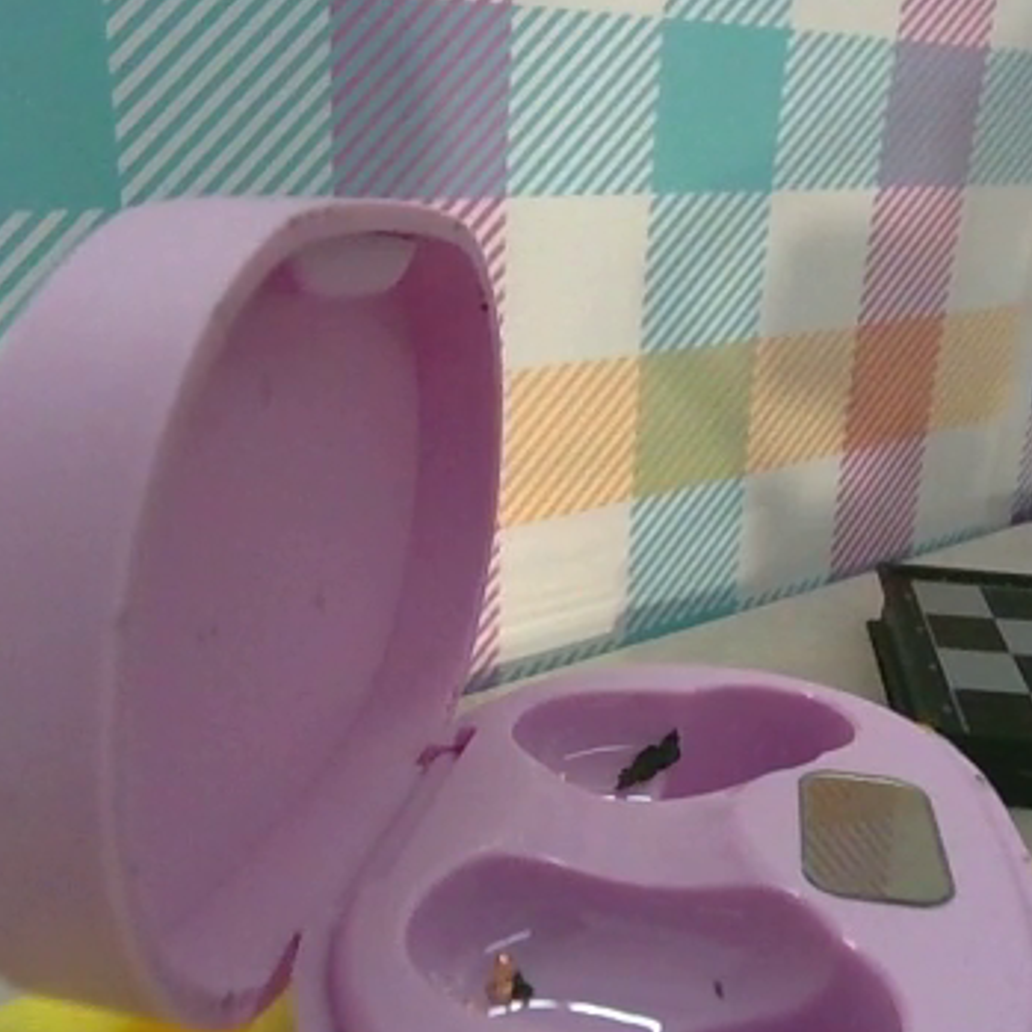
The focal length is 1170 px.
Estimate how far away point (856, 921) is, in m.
0.06
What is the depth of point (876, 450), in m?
0.81
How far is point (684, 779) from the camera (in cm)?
8.9
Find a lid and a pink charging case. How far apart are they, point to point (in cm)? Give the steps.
Lid: pixel (211, 551), depth ≈ 6.5 cm
Pink charging case: pixel (764, 965), depth ≈ 6.3 cm
Gap across the image ≈ 3.8 cm
Depth gap = 6.5 - 6.3 = 0.2 cm
Straight-line distance = sqrt(gap across the image^2 + depth gap^2) = sqrt(3.8^2 + 0.2^2) = 3.8 cm
